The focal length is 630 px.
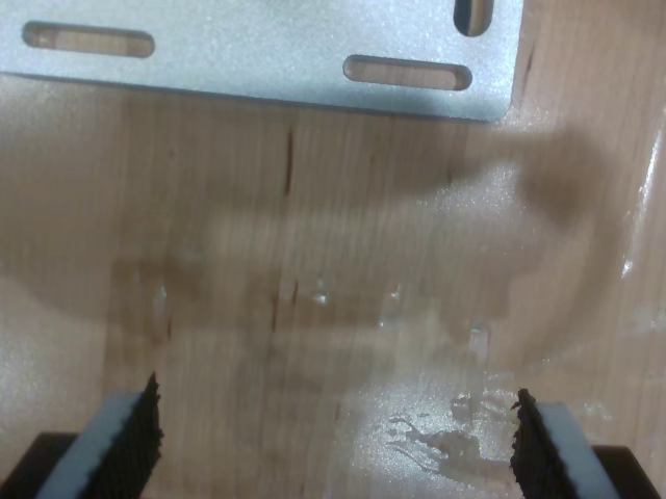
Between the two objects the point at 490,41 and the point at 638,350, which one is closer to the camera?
the point at 490,41

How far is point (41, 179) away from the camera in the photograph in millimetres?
158

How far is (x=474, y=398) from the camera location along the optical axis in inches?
6.83

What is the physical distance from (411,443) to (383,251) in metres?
0.054

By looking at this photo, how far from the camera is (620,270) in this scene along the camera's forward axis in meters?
0.169

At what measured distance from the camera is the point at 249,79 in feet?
0.502

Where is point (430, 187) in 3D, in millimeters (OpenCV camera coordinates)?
(23, -15, 163)

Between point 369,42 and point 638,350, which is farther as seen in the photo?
point 638,350

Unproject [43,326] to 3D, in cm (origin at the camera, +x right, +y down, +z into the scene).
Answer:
(-7.7, 2.1, 16.5)

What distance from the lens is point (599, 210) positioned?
0.166 meters

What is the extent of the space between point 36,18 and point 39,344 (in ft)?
0.265

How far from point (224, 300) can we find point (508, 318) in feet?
0.248

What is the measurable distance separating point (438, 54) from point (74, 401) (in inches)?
5.08

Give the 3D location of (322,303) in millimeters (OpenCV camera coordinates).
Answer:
(-5, 15, 167)

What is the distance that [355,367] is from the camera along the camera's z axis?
170mm

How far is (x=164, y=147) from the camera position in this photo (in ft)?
0.519

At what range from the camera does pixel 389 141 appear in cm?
16.0

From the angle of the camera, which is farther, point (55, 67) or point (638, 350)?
point (638, 350)

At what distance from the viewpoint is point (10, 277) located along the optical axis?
0.162 m

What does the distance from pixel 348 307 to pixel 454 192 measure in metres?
0.041

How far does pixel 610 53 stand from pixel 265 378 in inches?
4.77
